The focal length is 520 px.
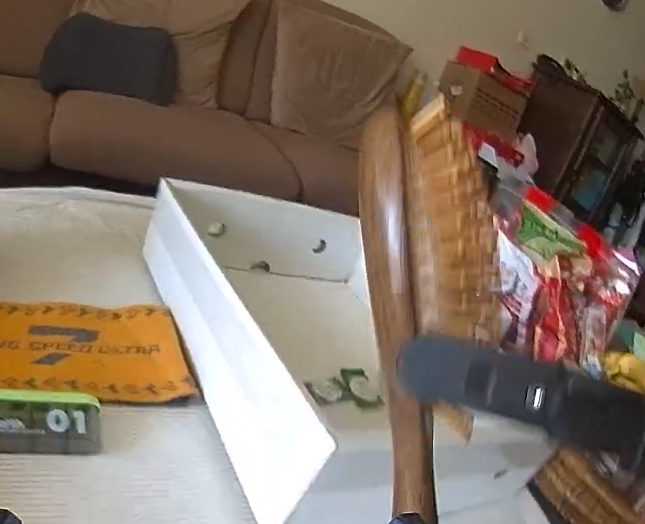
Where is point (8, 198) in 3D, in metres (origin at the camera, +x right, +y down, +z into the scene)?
(-0.403, -0.100, 0.598)

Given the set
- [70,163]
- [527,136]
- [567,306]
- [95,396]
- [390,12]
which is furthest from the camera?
[527,136]

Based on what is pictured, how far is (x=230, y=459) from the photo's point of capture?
37.4 centimetres

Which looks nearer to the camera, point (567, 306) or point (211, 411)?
point (211, 411)

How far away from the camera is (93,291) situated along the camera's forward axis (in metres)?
0.49

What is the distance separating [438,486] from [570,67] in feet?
9.74

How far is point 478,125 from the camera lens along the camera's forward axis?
90.09 inches

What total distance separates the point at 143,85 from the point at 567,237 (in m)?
1.13

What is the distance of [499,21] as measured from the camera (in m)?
2.38

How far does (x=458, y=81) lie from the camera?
2.29 meters

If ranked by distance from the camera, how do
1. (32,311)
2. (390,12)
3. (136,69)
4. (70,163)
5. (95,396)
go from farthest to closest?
(390,12) > (136,69) > (70,163) > (32,311) > (95,396)

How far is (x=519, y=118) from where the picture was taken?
7.898 feet

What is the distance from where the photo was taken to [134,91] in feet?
4.39

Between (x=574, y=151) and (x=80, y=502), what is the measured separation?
103.46 inches

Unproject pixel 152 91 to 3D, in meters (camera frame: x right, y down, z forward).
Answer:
(-0.445, -0.492, 1.357)

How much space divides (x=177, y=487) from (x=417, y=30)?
227.6 cm

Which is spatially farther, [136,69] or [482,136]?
[482,136]

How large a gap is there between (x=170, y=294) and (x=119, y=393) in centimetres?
14.2

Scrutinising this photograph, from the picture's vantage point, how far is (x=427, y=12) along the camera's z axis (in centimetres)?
216.4

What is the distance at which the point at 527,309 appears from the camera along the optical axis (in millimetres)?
673

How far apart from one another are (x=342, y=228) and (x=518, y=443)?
1.271 feet

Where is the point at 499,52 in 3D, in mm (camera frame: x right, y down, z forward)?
(952, -1099, 2467)

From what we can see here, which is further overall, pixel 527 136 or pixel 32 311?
pixel 527 136
